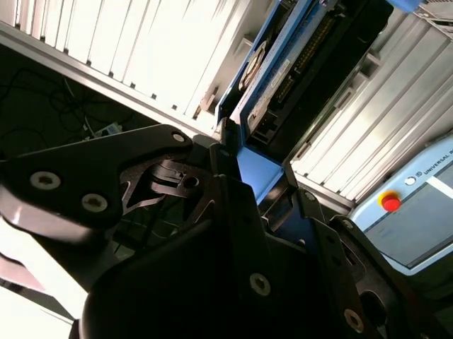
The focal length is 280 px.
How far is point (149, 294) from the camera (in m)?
0.061
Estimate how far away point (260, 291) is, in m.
0.066
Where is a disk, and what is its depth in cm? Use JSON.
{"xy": [311, 64], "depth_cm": 12.2}
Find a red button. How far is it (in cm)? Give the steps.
Pixel: (389, 202)
Edge pixels: (383, 192), (396, 208)
Apparent size = sqrt((396 - 383)^2 + (208 - 192)^2) = 21 px
True size ≈ 3.6 cm
Distance = focal length * true size / apparent size = 280 * 3.6 / 21 = 48.0 cm
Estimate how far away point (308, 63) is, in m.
0.122
